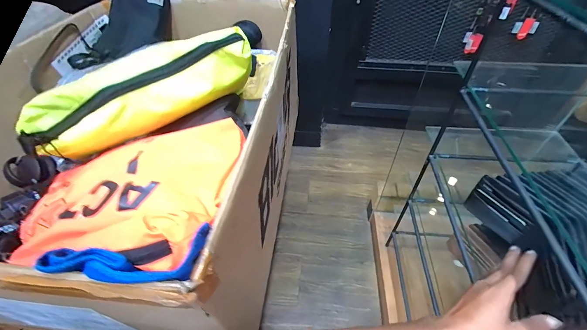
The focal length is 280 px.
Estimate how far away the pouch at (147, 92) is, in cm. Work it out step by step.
Edge pixels: (22, 145), (250, 44)
Physical size ~ 33.2 cm
Size in the image = sqrt((250 - 22)**2 + (145 - 44)**2) = 249 px
Distance = focal length * physical size / size in the image = 280 * 33.2 / 249 = 37.3 cm
